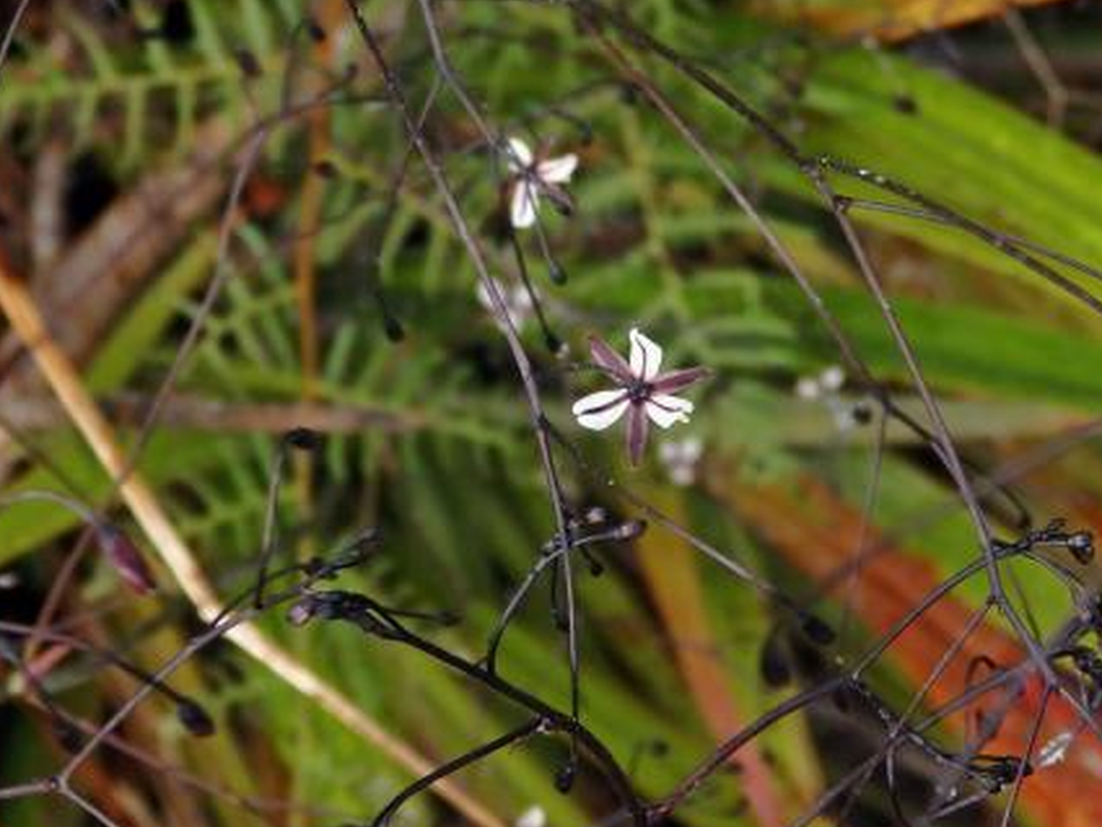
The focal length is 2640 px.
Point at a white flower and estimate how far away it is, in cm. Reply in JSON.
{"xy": [636, 392], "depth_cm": 20.5}
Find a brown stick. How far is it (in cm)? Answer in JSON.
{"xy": [156, 512], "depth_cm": 25.8}
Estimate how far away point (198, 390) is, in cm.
29.8
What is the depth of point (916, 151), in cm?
28.7
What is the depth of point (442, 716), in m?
0.297
